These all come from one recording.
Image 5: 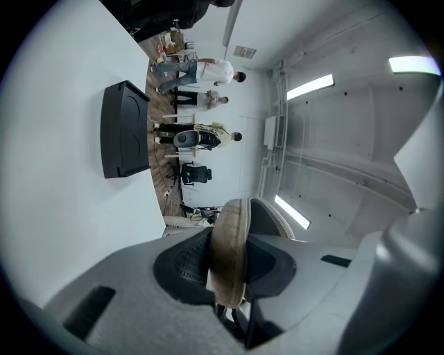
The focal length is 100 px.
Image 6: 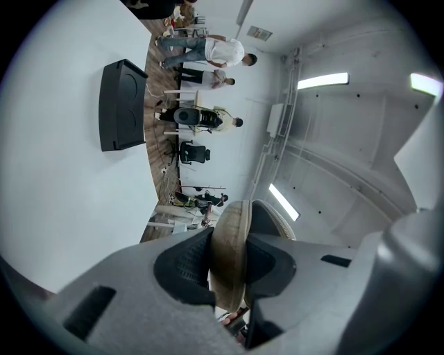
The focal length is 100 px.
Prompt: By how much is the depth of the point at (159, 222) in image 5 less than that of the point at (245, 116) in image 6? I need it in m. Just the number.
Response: 2.46

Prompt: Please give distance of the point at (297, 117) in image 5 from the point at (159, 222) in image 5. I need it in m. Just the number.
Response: 3.56

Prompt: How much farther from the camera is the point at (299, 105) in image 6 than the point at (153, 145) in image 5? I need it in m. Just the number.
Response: 0.48

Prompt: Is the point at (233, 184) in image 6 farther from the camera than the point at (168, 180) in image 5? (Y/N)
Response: Y

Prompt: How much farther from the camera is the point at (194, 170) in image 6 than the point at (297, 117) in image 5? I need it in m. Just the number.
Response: 1.36

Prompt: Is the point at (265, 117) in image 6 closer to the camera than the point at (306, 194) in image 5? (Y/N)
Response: N

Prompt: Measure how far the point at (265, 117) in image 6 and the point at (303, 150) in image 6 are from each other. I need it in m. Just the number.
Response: 1.60

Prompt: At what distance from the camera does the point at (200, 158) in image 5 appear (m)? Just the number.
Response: 3.30

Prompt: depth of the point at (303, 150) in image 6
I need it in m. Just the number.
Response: 2.24

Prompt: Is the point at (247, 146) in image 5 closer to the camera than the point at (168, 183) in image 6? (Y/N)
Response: N

